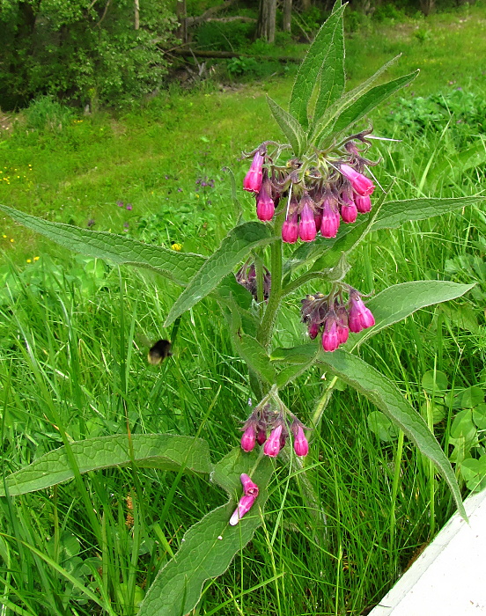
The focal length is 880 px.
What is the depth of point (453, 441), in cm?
33.8
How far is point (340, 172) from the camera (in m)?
0.254
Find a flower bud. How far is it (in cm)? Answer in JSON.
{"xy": [306, 221], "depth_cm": 25.6}
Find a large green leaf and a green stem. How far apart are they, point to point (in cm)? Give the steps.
Large green leaf: pixel (383, 313), depth ~ 30.6 cm
Green stem: pixel (276, 287), depth ~ 28.4 cm
Gap in the image plane ~ 3.9 cm
Depth gap = 30.6 - 28.4 = 2.2 cm
Distance = sqrt(gap in the image plane**2 + depth gap**2) = sqrt(3.9**2 + 2.2**2) = 4.5 cm
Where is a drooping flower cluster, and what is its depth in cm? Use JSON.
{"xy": [312, 189], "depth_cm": 26.0}
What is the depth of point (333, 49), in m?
0.268
